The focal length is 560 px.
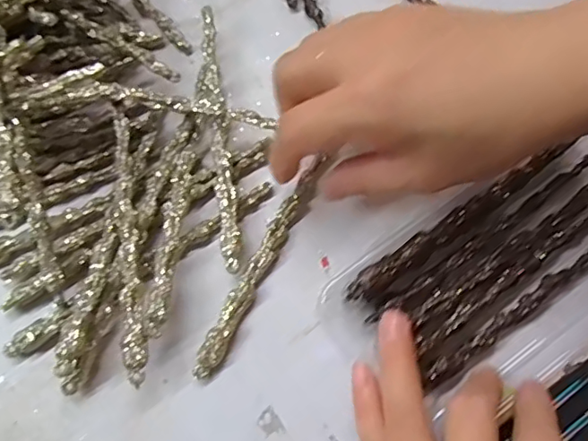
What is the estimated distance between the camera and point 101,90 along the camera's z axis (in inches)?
11.56

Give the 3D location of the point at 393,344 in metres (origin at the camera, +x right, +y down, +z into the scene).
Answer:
(0.044, 0.054, 0.244)

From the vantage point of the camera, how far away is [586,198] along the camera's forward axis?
0.29 meters

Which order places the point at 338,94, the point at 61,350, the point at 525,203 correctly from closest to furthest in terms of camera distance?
the point at 338,94, the point at 61,350, the point at 525,203

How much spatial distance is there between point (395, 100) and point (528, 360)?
150 millimetres

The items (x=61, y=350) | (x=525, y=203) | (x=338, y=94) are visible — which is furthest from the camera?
(x=525, y=203)

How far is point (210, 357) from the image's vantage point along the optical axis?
0.894ft

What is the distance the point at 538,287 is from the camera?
28.0 centimetres

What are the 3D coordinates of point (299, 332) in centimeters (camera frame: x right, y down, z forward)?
(0.3, 5.7, 28.4)

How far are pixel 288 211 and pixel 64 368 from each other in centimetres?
13.2

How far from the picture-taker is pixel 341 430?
268 mm

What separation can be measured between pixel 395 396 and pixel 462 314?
5.8 cm

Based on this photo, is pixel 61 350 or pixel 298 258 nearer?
pixel 61 350

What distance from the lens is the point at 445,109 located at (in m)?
0.22

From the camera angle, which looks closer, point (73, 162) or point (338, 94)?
point (338, 94)

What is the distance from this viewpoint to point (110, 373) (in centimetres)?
28.2

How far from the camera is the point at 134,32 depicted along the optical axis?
0.33 meters

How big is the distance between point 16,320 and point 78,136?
0.10m

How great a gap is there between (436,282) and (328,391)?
0.07 m

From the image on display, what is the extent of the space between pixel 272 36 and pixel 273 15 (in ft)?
0.04

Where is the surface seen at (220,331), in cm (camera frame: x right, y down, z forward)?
(-3.6, 5.5, 27.6)

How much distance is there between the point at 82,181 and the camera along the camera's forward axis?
0.30 metres
